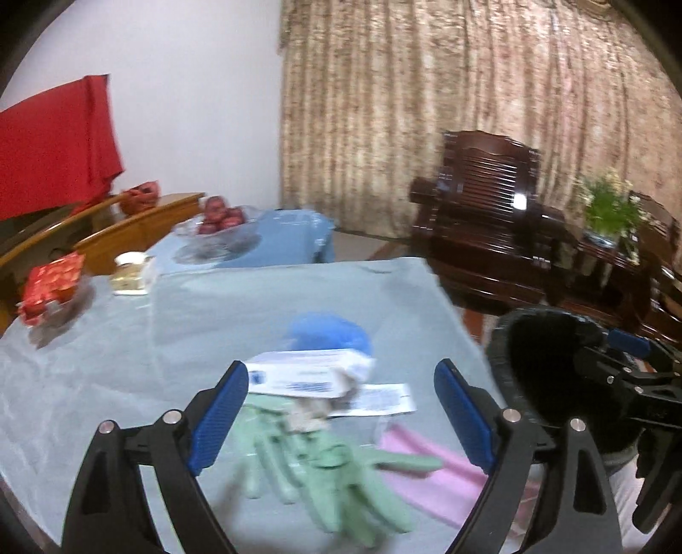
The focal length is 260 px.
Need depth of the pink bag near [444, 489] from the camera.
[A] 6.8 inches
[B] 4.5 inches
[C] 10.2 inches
A

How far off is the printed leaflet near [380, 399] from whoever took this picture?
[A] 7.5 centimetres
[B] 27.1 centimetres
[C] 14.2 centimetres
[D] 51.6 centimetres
B

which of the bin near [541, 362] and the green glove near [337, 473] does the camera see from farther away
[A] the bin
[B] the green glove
A

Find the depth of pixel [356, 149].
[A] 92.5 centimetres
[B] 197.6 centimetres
B

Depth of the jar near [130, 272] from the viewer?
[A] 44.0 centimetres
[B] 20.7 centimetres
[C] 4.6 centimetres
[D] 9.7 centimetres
A

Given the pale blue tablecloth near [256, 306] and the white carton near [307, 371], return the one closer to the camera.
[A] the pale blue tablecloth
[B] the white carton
B

